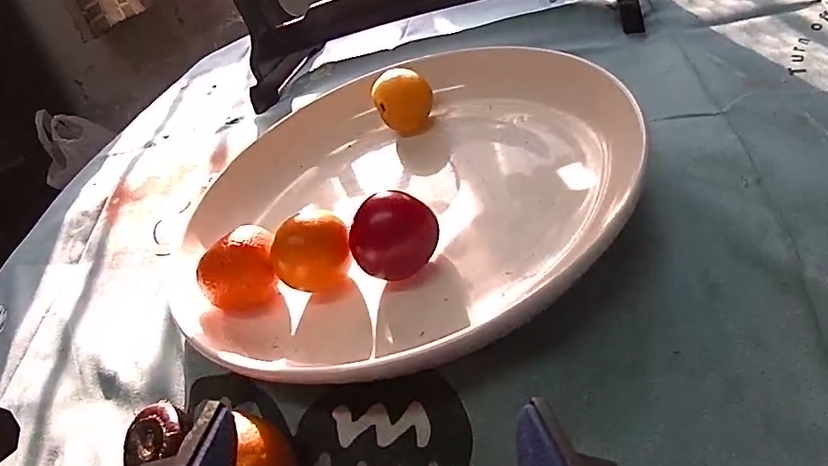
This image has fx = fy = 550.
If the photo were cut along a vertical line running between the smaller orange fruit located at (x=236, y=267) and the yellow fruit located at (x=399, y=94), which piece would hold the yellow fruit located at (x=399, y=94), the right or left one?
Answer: Right
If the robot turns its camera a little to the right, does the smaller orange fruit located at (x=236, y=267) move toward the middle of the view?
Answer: No
